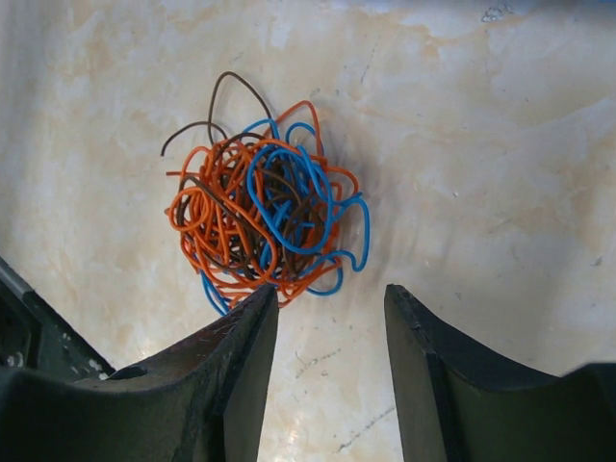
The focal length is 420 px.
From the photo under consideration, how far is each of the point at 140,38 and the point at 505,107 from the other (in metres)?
0.252

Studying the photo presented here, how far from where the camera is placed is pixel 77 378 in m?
0.341

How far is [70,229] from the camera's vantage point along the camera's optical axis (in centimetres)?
35.1

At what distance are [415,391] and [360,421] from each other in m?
0.108

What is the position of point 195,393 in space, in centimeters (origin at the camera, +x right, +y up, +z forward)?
(-1.7, -2.6, 6.7)

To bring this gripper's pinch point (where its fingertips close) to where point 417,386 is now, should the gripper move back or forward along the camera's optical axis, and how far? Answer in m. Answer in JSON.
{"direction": "back", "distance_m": 0.057}

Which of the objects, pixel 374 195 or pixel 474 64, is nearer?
pixel 474 64

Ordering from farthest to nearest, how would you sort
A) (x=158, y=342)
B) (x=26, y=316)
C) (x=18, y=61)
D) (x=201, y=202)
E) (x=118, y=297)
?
(x=18, y=61)
(x=26, y=316)
(x=118, y=297)
(x=158, y=342)
(x=201, y=202)

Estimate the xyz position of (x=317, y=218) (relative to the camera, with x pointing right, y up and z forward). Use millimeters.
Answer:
(4, 5, 174)

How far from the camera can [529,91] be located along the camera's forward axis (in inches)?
5.77

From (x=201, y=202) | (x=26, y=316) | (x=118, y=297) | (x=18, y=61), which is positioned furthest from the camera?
(x=18, y=61)

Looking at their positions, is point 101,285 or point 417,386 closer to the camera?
point 417,386

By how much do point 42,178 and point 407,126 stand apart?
342 millimetres

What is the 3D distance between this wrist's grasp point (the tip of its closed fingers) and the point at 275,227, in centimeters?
3.4

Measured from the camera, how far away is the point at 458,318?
0.162 metres

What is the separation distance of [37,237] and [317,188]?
328 mm

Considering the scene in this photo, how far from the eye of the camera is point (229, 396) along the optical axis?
8.6 centimetres

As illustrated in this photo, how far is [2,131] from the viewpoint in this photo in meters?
0.434

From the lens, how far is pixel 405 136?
0.177 meters

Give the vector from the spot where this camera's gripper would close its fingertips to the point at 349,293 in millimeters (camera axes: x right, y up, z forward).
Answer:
(11, -7, 44)

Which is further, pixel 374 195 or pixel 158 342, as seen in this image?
pixel 158 342

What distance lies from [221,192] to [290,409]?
119mm

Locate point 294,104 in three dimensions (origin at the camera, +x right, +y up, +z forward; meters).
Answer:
(-0.007, 0.064, 0.213)

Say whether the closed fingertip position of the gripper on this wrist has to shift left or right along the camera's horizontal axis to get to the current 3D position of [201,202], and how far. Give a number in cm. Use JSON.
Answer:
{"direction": "left", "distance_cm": 5.4}

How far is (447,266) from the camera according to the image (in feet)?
0.542

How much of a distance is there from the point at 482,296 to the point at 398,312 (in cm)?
6.0

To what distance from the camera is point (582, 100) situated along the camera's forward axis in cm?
13.6
